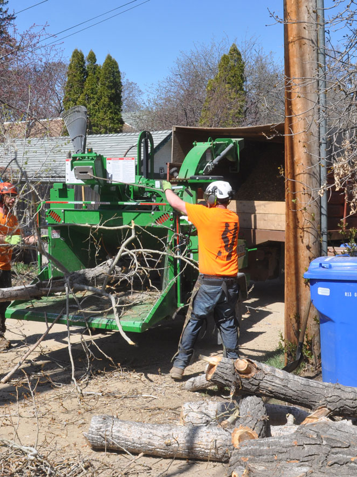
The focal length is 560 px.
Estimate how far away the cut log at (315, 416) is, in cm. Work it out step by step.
Opposite edges: (301, 423), (330, 419)
True size ≈ 21.7 cm
Apparent size = sqrt((330 - 301)^2 + (423 - 419)^2) = 29 px
Distance from the camera = focal length * true size / apparent size = 560 * 21.7 / 29 = 419.0 cm
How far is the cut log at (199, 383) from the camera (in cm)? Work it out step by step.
Opposite edges: (186, 389), (210, 381)
True size ≈ 23.0 cm
Apparent size = sqrt((210 - 186)^2 + (389 - 381)^2) = 25 px
Distance from the camera = focal length * true size / apparent size = 560 * 23.0 / 25 = 515.2 cm
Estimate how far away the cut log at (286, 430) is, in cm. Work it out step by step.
Opposite edges: (269, 427), (299, 425)
True size ≈ 21.1 cm
Apparent size = sqrt((299 - 269)^2 + (427 - 425)^2) = 30 px
Distance from the camera = focal length * true size / apparent size = 560 * 21.1 / 30 = 393.9 cm
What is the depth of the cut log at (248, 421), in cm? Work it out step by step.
Opposite edges: (260, 397), (235, 447)
True size ≈ 38.2 cm
Apparent size = sqrt((260 - 235)^2 + (447 - 397)^2) = 56 px
Distance from the camera = focal length * true size / apparent size = 560 * 38.2 / 56 = 382.0 cm
